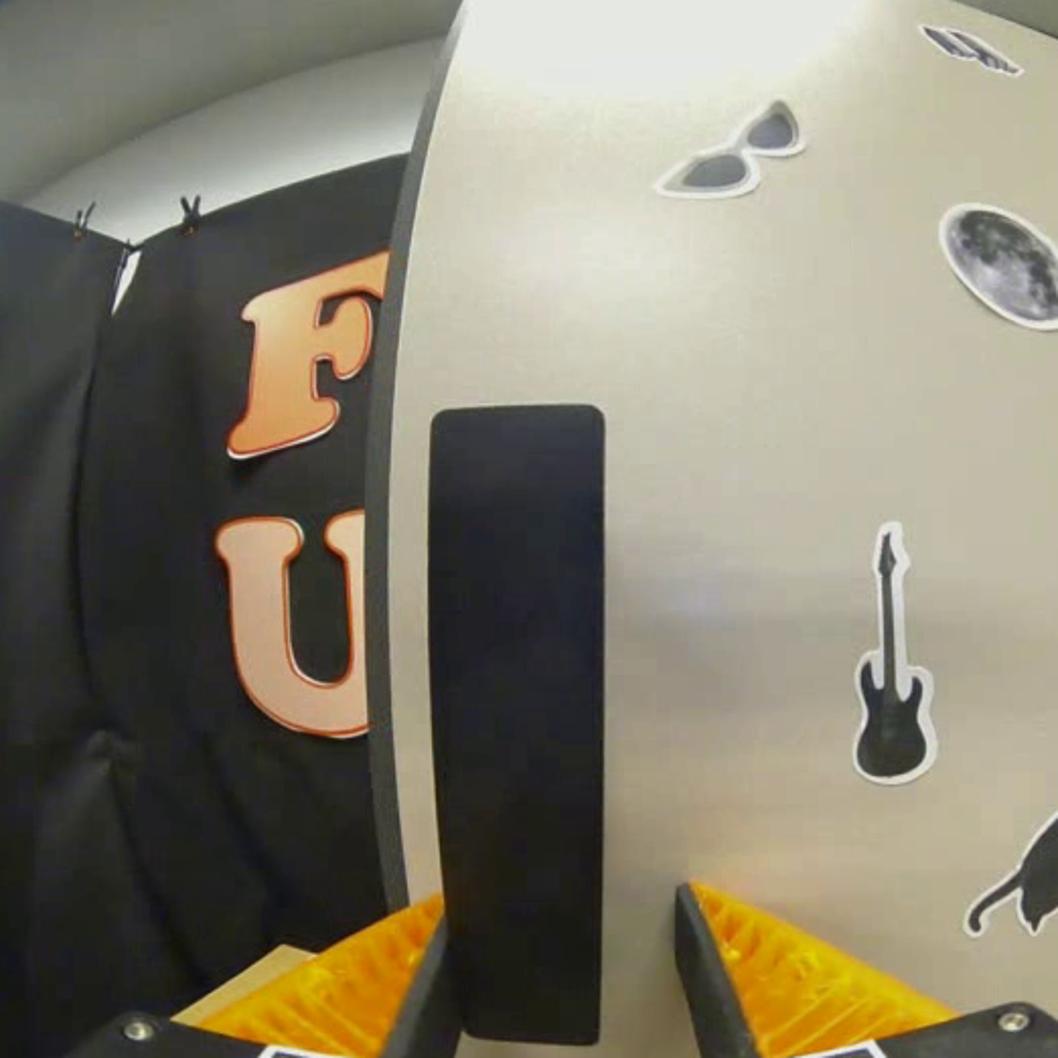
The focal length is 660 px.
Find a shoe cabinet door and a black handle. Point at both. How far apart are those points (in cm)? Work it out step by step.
Shoe cabinet door: pixel (886, 475), depth ≈ 13.8 cm
Black handle: pixel (517, 716), depth ≈ 12.3 cm
Offset in the image plane ≈ 10.1 cm
Depth offset = 13.8 - 12.3 = 1.5 cm
Distance = sqrt(offset in the image plane^2 + depth offset^2) = sqrt(10.1^2 + 1.5^2) = 10.2 cm
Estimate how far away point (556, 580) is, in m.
0.12
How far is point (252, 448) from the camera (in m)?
0.83
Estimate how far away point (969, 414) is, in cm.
13.5
